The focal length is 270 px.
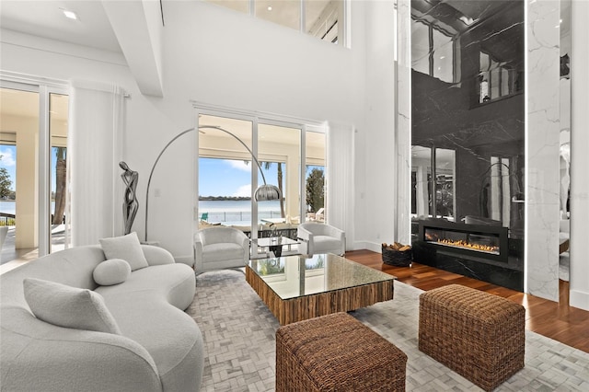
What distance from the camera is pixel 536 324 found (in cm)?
249

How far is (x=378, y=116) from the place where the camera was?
5691 millimetres

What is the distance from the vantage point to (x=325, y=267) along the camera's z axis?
119 inches

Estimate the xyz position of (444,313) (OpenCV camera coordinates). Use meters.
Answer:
(1.02, 0.80, 1.83)

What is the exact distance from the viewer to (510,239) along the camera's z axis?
348 cm

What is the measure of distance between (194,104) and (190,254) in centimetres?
247

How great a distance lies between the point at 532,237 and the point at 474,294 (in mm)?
2109

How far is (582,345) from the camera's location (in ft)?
7.00

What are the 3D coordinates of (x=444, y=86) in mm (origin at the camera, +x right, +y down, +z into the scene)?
(2450, -1775, 4391)

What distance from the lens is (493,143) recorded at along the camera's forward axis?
369cm

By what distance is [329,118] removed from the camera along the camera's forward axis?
5660mm

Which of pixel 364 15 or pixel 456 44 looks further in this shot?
pixel 364 15

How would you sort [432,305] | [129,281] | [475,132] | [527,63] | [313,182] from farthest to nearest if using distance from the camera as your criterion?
[313,182] → [475,132] → [527,63] → [129,281] → [432,305]

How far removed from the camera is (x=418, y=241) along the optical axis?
15.5 ft

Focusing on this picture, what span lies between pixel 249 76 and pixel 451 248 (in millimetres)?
4456

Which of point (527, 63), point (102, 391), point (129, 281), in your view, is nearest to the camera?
point (102, 391)

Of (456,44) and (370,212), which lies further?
(370,212)

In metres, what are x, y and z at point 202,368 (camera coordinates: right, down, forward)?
(-0.50, 0.94, 1.47)

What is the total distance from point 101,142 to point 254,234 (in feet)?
9.03

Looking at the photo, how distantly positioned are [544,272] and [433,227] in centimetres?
156

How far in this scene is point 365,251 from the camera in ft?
18.4

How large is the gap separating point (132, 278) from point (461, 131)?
4690 mm
